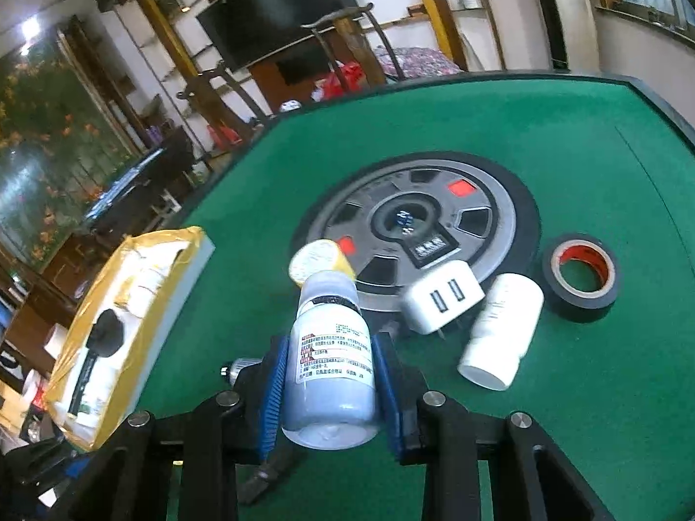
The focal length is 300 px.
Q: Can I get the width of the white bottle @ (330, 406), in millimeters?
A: 28
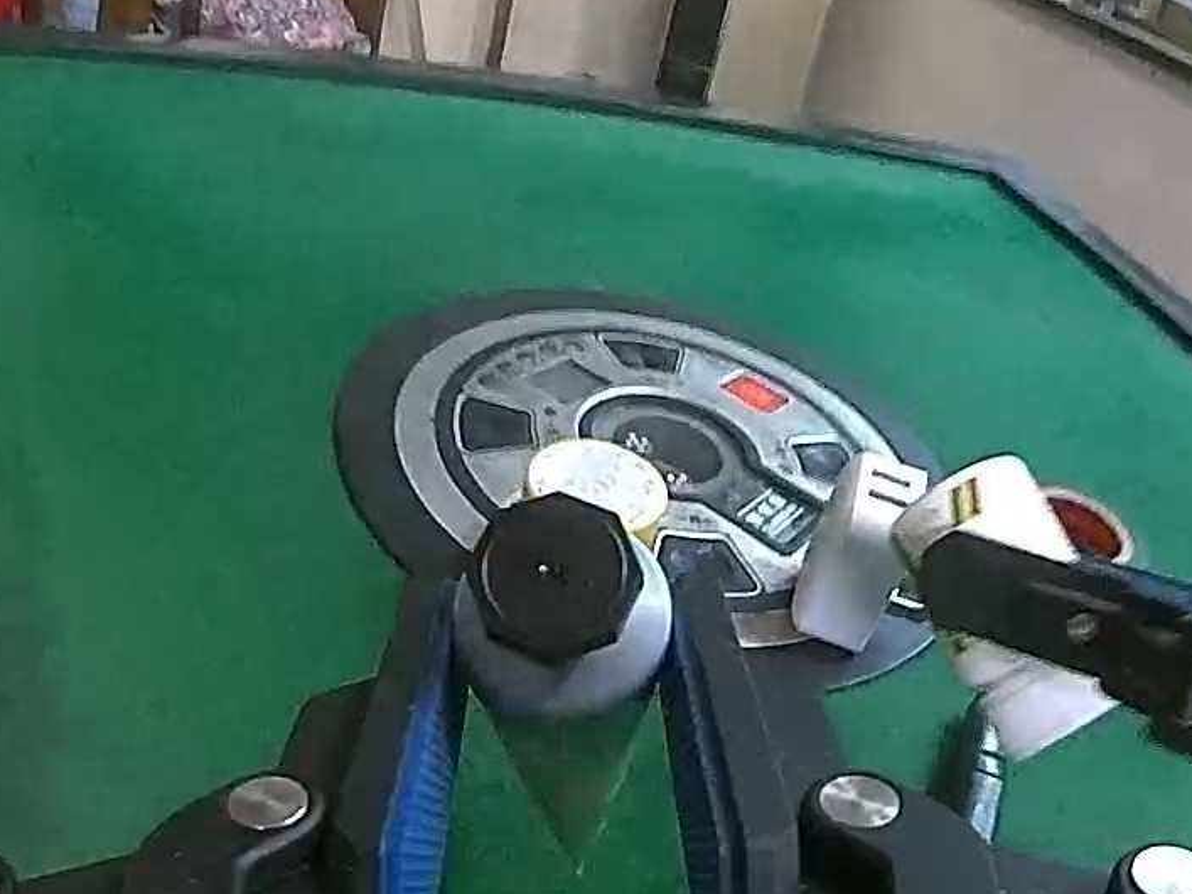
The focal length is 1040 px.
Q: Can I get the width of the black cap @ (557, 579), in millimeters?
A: 16
